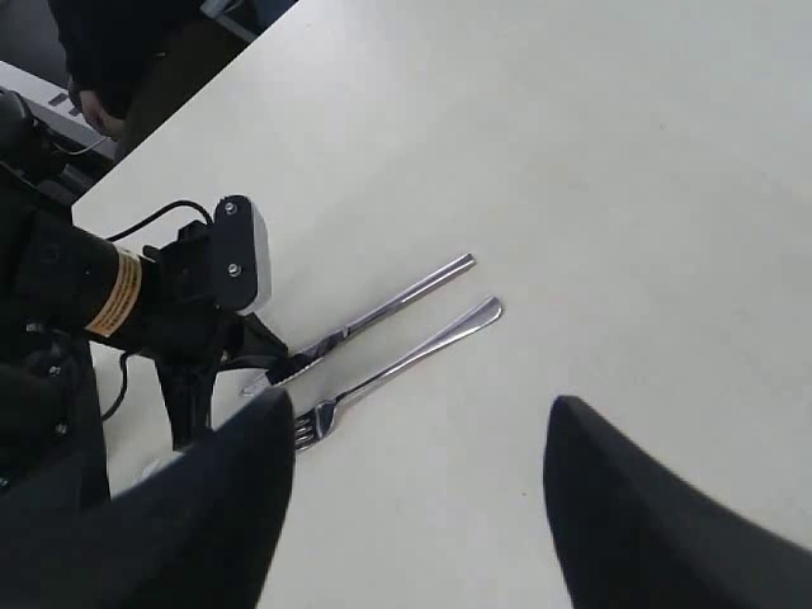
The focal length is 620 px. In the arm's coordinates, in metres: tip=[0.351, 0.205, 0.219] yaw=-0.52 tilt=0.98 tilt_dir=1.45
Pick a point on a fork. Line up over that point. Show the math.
Fork: pixel (320, 419)
Where the gripper would land: (648, 568)
Gap right in the image ≈ -0.201 m
Gap up in the image ≈ 0.100 m
Image right, in the arm's axes = (cos(yaw), sin(yaw)) = (cos(-0.52), sin(-0.52)) = (0.868, -0.497)
Image up, in the arm's axes = (-sin(yaw), cos(yaw)) = (0.497, 0.868)
Move = gap right · image right + gap up · image up = -0.201 · (0.868, -0.497) + 0.100 · (0.497, 0.868) = (-0.125, 0.187) m
New position = tip + move = (0.351, 0.205) + (-0.125, 0.187) = (0.226, 0.392) m
Length of the move = √((-0.125)² + 0.187²) = 0.225 m
Lined up to begin with (within 0.02 m)? 0.225 ≥ 0.02, so no
